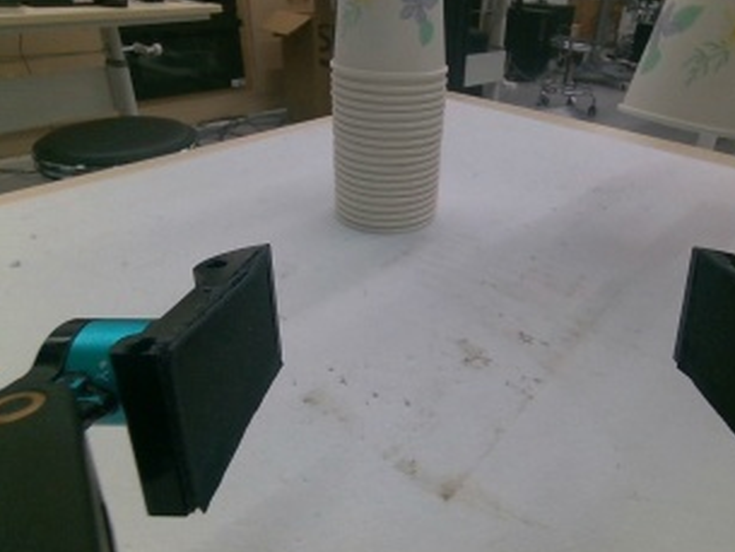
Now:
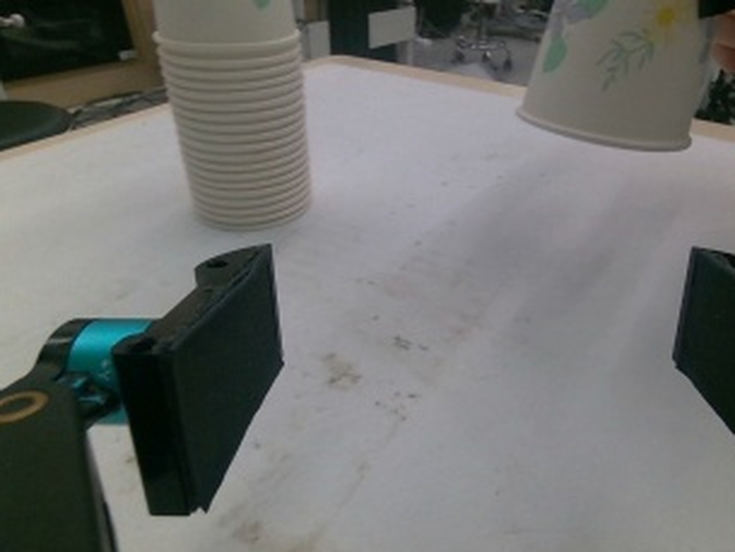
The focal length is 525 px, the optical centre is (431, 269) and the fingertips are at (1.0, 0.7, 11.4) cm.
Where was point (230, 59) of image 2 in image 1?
[391, 85]
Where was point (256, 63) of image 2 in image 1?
[412, 90]
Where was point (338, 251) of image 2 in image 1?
[463, 257]
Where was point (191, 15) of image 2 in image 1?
[366, 48]
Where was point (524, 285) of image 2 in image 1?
[631, 300]
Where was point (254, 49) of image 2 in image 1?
[412, 78]
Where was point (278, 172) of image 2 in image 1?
[415, 184]
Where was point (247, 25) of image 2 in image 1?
[410, 58]
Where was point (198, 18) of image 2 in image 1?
[372, 50]
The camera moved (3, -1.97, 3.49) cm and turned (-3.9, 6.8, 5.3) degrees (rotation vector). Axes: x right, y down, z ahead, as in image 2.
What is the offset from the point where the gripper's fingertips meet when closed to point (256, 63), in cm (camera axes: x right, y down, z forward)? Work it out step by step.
Same point in image 1: (412, 90)
Lens distortion: small
With the camera's turn undone = (412, 90) rotated by (3.9, -6.8, -5.3) degrees = (329, 52)
Disparity in x = 329 - 256 = 73 px
Pixels from centre = 329 - 431 = -102 px
Depth = (focal length * move right - pixels from centre * move ahead) / disparity = (525 * 3 - (-102) * 3.49) / 73 = (1575 - (-355.98)) / 73 = 1930.98 / 73 = 26.5 cm
Right of the camera = (x - centre x) * depth / focal length = (256 - 431) * 26.5 / 525 = -8.8 cm
Down from the camera = (y - centre y) * depth / focal length = (63 - 269) * 26.5 / 525 = -10.4 cm
From the fingertips = (right, down, depth) - fingertips = (-8.8, -10.4, 26.5) - (1.0, 0.7, 11.4) = (-9.8, -11.1, 15.1) cm
Would the fingertips close on that exact spot? no
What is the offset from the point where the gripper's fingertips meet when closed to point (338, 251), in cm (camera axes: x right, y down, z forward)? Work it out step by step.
Same point in image 1: (463, 257)
Lens distortion: small
With the camera's turn undone = (463, 257) rotated by (3.9, -6.8, -5.3) degrees = (398, 221)
Disparity in x = 398 - 338 = 60 px
Pixels from centre = 398 - 431 = -33 px
Depth = (focal length * move right - pixels from centre * move ahead) / disparity = (525 * 3 - (-33) * 3.49) / 60 = (1575 - (-115.17)) / 60 = 1690.17 / 60 = 28.2 cm
Right of the camera = (x - centre x) * depth / focal length = (338 - 431) * 28.2 / 525 = -5.0 cm
Down from the camera = (y - centre y) * depth / focal length = (251 - 269) * 28.2 / 525 = -1.0 cm
From the fingertips = (right, down, depth) - fingertips = (-5.0, -1.0, 28.2) - (1.0, 0.7, 11.4) = (-6.0, -1.7, 16.8) cm
Would the fingertips close on that exact spot? no
